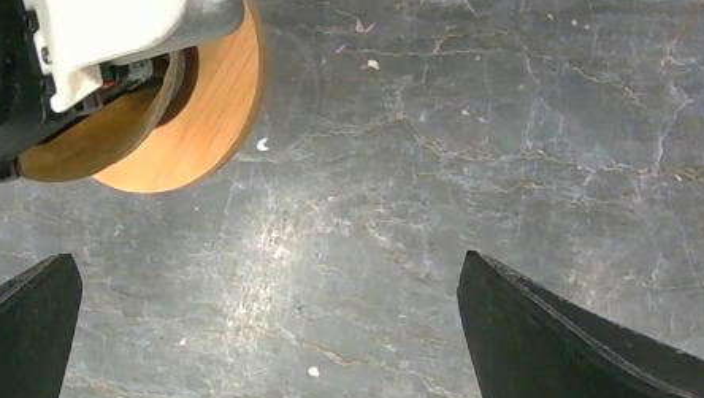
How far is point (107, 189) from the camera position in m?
0.487

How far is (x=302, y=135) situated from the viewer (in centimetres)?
44.6

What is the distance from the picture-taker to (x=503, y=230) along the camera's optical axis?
1.374ft

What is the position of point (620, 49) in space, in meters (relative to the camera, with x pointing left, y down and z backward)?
(-0.148, -0.083, -0.396)

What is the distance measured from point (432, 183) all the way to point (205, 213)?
157mm

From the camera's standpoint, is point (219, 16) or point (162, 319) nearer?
point (219, 16)

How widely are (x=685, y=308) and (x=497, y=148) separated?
13.4 cm

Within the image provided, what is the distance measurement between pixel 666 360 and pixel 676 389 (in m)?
0.013

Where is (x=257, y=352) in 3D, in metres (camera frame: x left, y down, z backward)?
(0.065, 0.105, -0.466)

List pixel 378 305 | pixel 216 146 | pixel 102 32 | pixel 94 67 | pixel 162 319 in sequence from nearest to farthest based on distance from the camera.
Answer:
1. pixel 102 32
2. pixel 94 67
3. pixel 216 146
4. pixel 378 305
5. pixel 162 319

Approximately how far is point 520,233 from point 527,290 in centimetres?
30.5

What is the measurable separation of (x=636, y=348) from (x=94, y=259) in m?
0.461

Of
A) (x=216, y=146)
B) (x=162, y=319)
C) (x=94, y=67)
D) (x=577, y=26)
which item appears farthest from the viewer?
(x=162, y=319)

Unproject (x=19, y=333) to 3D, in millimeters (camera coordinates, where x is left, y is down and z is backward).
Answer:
(56, 23, -109)

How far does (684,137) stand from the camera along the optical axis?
1.284 ft

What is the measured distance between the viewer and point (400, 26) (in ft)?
1.396

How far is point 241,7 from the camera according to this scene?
6.65 inches

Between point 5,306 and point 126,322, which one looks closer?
point 5,306

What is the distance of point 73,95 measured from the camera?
17.9 cm

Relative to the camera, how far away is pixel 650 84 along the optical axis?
15.48 inches

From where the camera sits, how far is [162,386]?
1.599 feet

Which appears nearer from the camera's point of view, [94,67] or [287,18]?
[94,67]

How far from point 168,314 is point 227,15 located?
1.170ft
